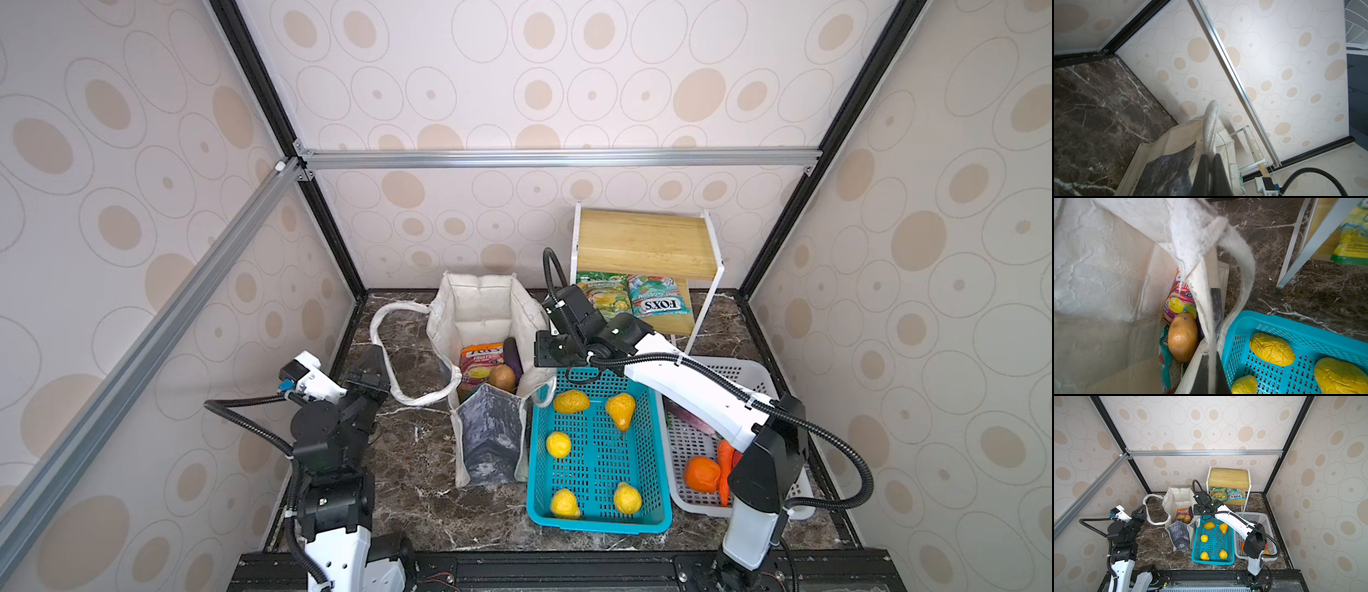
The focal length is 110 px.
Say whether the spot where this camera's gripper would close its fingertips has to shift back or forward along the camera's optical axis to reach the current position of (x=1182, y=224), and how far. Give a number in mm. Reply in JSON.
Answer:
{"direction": "back", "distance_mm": 39}

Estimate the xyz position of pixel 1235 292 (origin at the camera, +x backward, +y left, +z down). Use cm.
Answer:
(-31.5, -7.0, -0.8)

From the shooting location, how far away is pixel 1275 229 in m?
0.31

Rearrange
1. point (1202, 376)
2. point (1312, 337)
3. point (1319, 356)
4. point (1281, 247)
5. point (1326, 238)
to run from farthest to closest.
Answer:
1. point (1281, 247)
2. point (1319, 356)
3. point (1312, 337)
4. point (1326, 238)
5. point (1202, 376)

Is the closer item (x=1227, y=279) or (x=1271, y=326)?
(x=1271, y=326)

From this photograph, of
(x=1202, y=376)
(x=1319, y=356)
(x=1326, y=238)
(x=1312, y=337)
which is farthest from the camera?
(x=1319, y=356)

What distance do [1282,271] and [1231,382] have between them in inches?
11.12

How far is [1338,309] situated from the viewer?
9.24 inches

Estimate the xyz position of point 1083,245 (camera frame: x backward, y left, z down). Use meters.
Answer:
(-0.149, 0.173, -0.063)

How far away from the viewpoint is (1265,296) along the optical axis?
0.29m

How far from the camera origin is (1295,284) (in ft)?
0.88

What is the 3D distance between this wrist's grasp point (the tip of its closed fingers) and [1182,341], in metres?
0.09

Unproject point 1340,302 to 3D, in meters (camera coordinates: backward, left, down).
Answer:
(-0.236, -0.278, 0.016)

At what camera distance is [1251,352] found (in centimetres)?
27.2

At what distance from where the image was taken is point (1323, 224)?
8.9 cm

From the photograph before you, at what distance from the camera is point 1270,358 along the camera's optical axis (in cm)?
21.6

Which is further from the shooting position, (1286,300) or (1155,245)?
(1286,300)

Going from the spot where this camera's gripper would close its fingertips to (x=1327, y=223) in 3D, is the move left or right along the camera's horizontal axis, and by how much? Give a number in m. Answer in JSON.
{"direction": "right", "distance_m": 0.093}

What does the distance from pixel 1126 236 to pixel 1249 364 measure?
0.36 metres

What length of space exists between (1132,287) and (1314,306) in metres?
0.40

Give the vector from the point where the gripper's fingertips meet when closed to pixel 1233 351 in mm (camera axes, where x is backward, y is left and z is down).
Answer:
(-119, -45, 52)

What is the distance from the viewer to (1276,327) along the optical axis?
7.19 inches

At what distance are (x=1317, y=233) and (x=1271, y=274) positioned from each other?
204 millimetres

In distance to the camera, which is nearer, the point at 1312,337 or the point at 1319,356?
the point at 1312,337

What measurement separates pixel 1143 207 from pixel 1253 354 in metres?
0.33

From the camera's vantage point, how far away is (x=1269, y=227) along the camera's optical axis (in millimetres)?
314

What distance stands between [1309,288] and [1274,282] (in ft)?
0.25
